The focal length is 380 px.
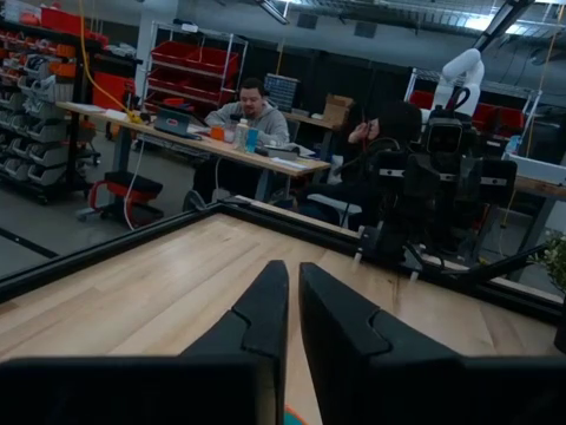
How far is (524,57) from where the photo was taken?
15.656ft

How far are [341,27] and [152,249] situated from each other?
524.5cm

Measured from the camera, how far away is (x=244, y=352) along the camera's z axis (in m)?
0.06

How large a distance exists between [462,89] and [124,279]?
2356mm

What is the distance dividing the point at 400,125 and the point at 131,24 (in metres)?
4.50

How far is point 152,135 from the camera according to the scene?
91.31 inches

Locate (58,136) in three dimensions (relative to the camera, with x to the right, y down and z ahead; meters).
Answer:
(-1.755, -0.594, 2.857)

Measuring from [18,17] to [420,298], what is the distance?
333.8cm

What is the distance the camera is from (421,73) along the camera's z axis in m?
4.96

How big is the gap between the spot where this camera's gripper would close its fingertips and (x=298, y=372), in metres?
0.31

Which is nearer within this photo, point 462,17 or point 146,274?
point 146,274

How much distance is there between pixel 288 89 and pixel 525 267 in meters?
4.54

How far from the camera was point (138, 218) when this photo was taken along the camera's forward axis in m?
2.84

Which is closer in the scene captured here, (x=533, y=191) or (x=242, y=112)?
(x=533, y=191)

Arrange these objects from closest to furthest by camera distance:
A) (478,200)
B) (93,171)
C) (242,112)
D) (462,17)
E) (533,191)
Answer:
1. (478,200)
2. (533,191)
3. (242,112)
4. (93,171)
5. (462,17)

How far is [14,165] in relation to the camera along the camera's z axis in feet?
9.50

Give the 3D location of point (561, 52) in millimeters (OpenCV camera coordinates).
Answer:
(3250, -1867, 4673)

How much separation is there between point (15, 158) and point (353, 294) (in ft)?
11.62

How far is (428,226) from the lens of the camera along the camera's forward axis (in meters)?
0.73

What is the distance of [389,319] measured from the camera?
2.84 inches

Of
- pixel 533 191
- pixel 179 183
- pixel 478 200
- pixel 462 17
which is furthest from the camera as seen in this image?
pixel 462 17

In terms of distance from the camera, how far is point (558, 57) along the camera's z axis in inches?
184.55

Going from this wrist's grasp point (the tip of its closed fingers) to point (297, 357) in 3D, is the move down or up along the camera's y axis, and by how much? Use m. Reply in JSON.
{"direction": "down", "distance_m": 0.134}

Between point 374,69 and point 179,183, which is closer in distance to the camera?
point 179,183

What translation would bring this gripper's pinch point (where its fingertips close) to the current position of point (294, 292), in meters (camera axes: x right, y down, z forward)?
(0.012, 0.092, 0.430)

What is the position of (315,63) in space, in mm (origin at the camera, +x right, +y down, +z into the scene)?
(421, -1979, 5118)

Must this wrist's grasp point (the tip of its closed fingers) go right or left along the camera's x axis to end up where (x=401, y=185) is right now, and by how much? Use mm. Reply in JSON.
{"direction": "right", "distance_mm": 175}
